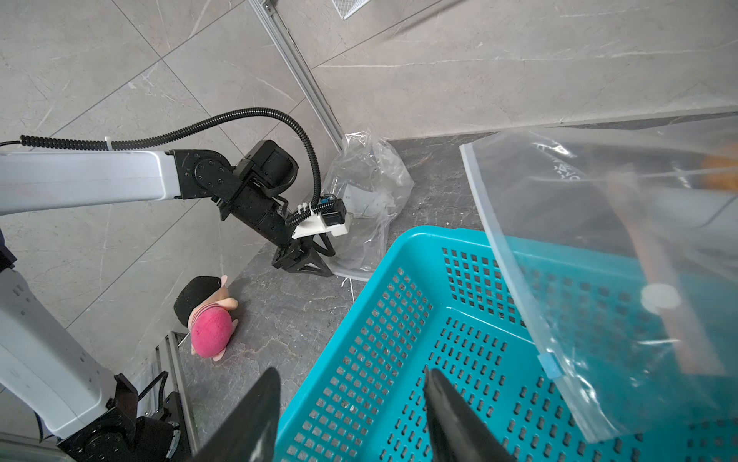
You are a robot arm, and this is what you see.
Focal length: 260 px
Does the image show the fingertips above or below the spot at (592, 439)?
Above.

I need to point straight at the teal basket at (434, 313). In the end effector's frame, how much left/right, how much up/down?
Right: 9.7 cm / down: 14.4 cm.

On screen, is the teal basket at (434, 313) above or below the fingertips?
Above.

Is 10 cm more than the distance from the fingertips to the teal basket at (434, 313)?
Nope.

